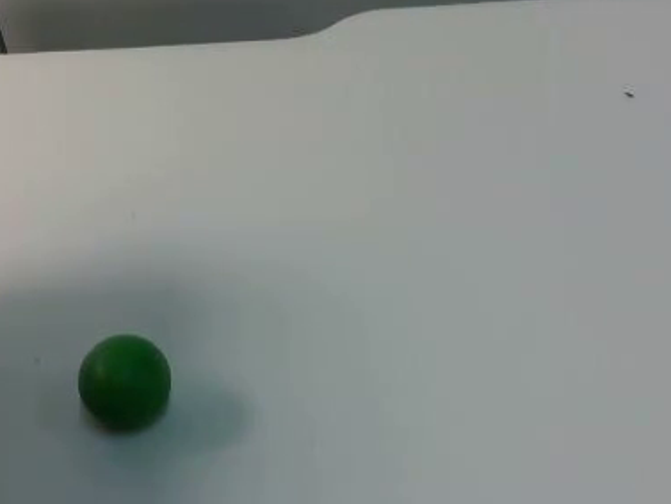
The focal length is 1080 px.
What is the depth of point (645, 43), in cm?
68.1
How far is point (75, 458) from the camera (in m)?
0.519
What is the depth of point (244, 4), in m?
0.790
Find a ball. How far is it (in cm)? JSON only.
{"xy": [123, 382], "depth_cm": 50.0}
